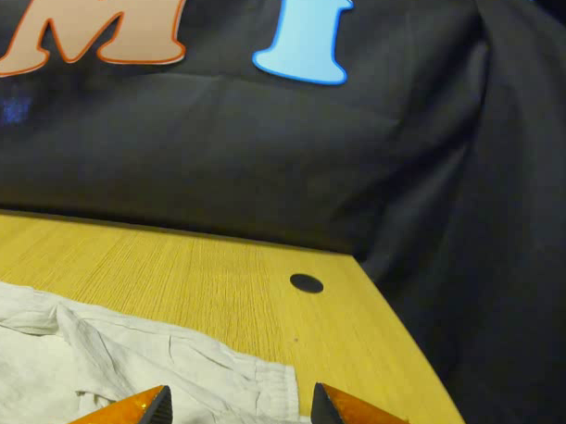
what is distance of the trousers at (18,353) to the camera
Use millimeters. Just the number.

145

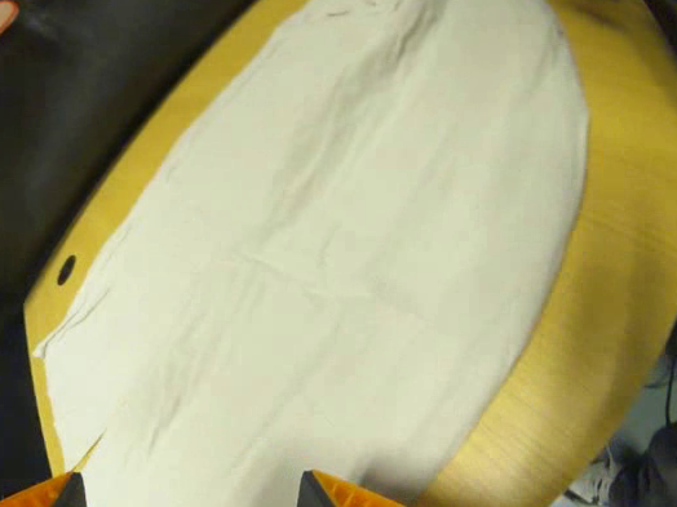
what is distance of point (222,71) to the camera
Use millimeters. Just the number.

579

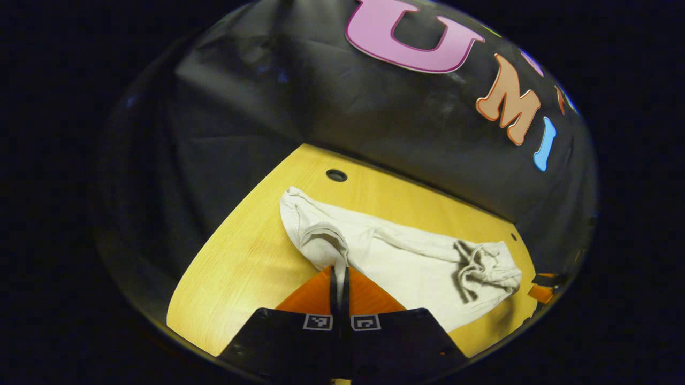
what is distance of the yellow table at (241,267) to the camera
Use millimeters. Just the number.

186

